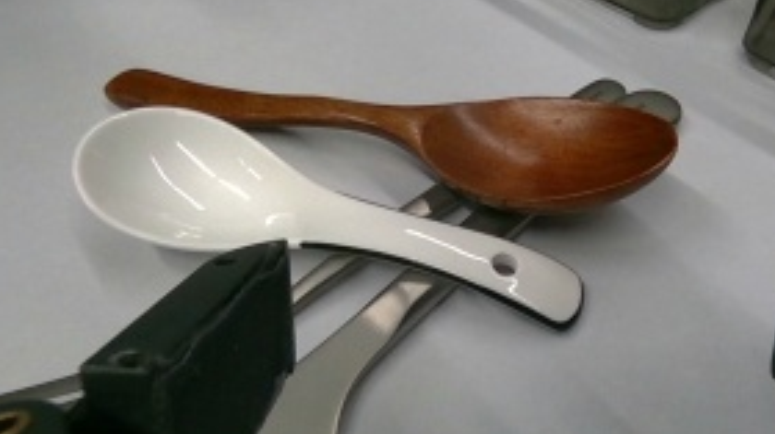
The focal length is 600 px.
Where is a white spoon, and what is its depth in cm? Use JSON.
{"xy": [181, 181], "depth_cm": 16.0}
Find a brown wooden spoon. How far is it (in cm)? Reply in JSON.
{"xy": [535, 153], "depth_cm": 15.2}
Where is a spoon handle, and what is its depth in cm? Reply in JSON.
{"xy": [142, 87], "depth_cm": 19.8}
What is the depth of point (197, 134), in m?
0.168
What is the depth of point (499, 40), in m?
0.216
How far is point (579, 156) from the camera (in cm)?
14.9
